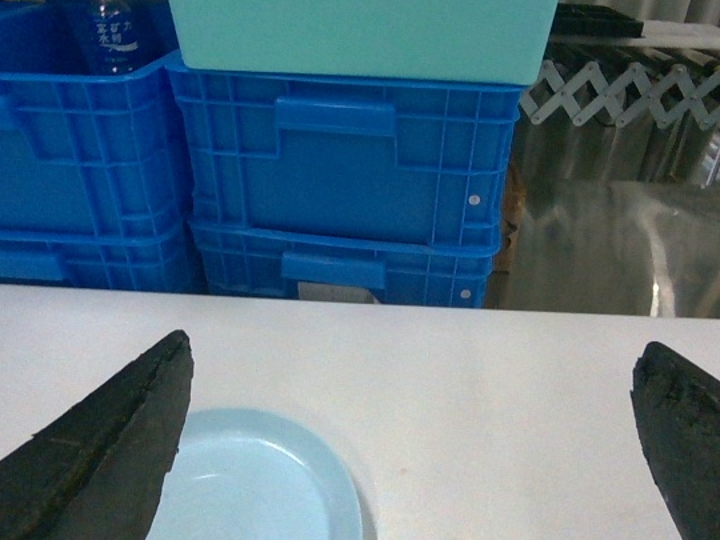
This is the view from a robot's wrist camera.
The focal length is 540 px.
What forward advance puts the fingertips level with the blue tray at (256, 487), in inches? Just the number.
5.5

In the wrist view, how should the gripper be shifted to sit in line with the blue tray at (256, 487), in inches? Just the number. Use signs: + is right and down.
-3.2, +9.7

